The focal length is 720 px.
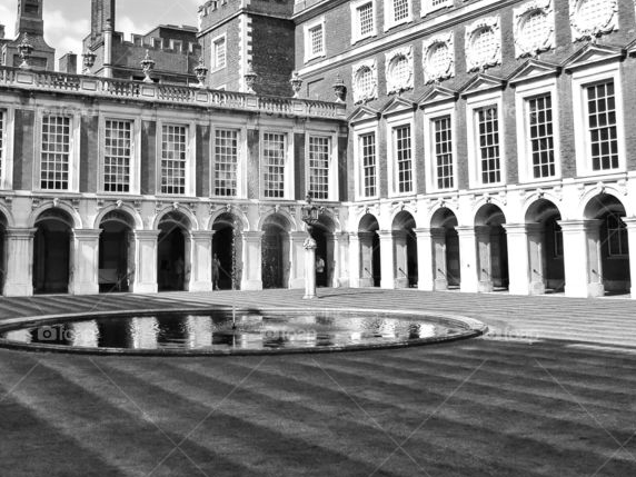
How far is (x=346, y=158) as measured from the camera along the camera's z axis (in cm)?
4314

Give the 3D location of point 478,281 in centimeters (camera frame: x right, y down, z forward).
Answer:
(770, 203, 3577)

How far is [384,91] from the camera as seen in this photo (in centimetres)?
4080

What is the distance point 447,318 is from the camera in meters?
19.1

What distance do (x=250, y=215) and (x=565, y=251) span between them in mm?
16175

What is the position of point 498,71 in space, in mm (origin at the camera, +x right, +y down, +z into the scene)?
(8517, -7918, 34320)

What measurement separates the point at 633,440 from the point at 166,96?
108 feet

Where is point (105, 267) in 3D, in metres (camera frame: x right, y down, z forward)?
(-11.86, 1.60, 39.74)

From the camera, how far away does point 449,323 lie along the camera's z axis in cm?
1867

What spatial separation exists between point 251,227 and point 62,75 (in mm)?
12633

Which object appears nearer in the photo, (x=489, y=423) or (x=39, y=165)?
(x=489, y=423)

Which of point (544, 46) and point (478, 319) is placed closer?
point (478, 319)

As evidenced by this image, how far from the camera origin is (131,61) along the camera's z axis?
5515cm

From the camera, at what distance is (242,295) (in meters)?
33.4

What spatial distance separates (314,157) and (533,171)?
1348 centimetres

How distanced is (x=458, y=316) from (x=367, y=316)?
319 cm

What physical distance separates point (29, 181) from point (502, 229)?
24742 millimetres

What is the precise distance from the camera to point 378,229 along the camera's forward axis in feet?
135

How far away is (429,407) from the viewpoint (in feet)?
29.3

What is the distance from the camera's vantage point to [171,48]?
61.3 metres

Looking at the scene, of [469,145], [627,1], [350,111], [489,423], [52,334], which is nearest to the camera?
[489,423]

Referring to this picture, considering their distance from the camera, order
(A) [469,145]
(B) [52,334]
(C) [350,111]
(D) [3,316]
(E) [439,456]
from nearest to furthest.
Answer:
1. (E) [439,456]
2. (B) [52,334]
3. (D) [3,316]
4. (A) [469,145]
5. (C) [350,111]

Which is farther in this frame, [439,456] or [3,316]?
[3,316]
